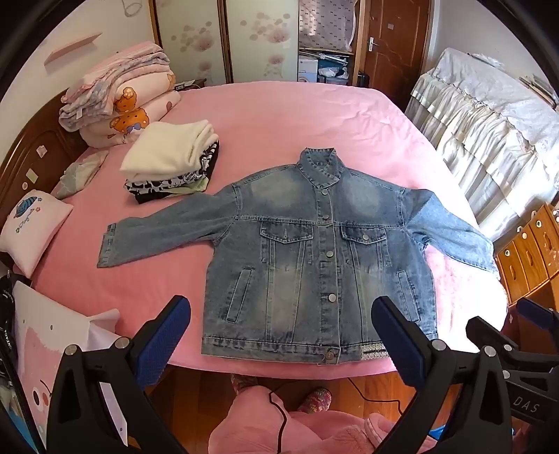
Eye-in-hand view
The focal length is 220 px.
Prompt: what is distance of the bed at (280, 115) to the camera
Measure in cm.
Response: about 94.3 centimetres

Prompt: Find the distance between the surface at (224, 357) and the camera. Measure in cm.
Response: about 37.0 centimetres

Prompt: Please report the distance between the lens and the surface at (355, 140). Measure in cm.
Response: about 79.3 centimetres

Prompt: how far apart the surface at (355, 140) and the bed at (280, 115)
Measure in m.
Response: about 0.399 metres

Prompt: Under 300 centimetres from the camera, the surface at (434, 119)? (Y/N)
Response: Y

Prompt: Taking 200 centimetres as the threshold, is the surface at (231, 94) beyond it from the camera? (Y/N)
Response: N

